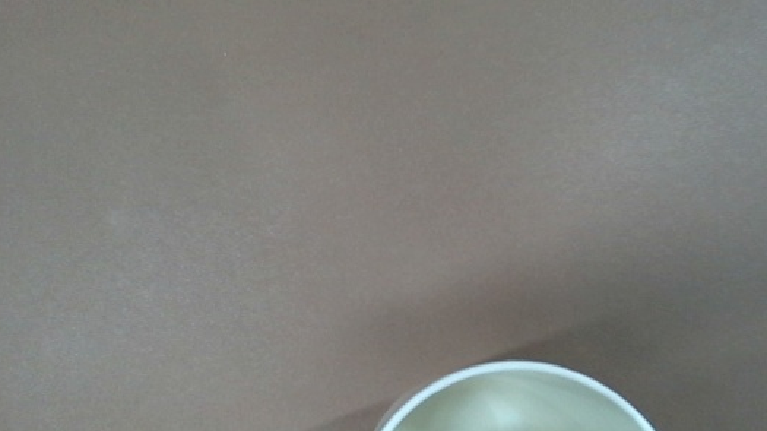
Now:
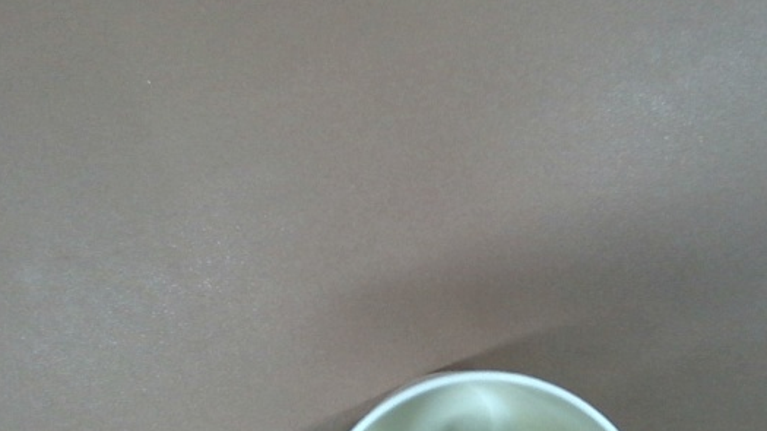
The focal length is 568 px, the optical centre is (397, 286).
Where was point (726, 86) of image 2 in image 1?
[734, 72]
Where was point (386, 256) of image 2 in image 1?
[427, 212]
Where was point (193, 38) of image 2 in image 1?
[264, 17]
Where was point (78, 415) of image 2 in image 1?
[153, 342]
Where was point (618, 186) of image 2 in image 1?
[634, 157]
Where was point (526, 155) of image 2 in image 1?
[553, 127]
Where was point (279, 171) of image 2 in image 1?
[336, 135]
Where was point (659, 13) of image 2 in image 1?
[675, 6]
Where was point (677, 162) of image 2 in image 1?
[687, 138]
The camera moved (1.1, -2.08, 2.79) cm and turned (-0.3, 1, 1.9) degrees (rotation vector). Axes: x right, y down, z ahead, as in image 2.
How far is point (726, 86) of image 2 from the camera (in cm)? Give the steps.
In image 1: (734, 72)
Lens distortion: small
Without the rotation = (734, 72) rotated by (0.3, -1, -1.9) degrees = (714, 60)
Parallax in y = 60 - 86 = -26 px
Pixels from centre = 60 - 286 = -226 px
Depth = (focal length × move down - pixels from centre × move ahead) / parallax = (568 × (-2.08) - (-226) × 2.79) / (-26) = (-1181.44 - (-630.54)) / (-26) = -550.9 / (-26) = 21.2 cm
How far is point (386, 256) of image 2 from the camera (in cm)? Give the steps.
In image 1: (427, 212)
Lens distortion: small
Without the rotation = (427, 212) rotated by (0.3, -1, -1.9) degrees = (415, 208)
Parallax in y = 208 - 256 = -48 px
Pixels from centre = 208 - 286 = -78 px
Depth = (focal length × move down - pixels from centre × move ahead) / parallax = (568 × (-2.08) - (-78) × 2.79) / (-48) = (-1181.44 - (-217.62)) / (-48) = -963.82 / (-48) = 20.1 cm
